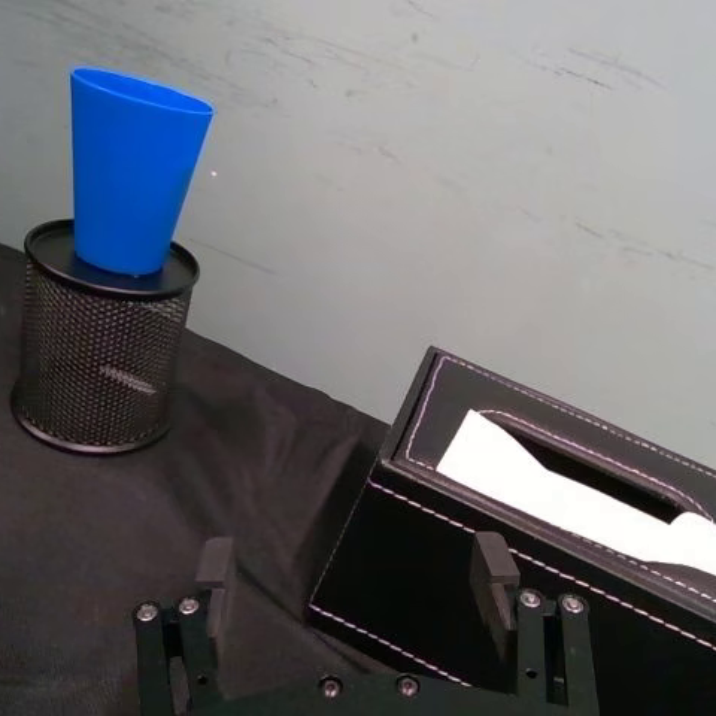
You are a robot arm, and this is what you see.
What width must the gripper clear to close on the blue cup? (in cm) Digits only.
5.1
The blue cup length? (in cm) Digits only.
9.3
